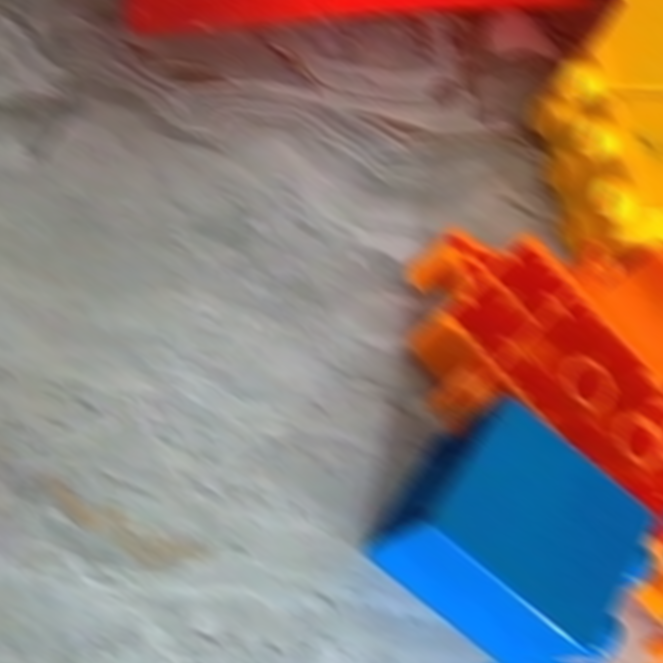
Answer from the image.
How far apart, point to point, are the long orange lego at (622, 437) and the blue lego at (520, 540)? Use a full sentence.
A string stretched from the long orange lego at (622, 437) to the blue lego at (520, 540) would measure 40 mm.
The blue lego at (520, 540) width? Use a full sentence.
A gripper closing on the blue lego at (520, 540) needs an opening of about 49 mm.
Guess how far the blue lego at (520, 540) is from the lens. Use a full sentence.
The range from the camera to the blue lego at (520, 540) is 180 mm.
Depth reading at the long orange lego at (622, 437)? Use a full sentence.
The camera sees the long orange lego at (622, 437) at a depth of 208 mm.
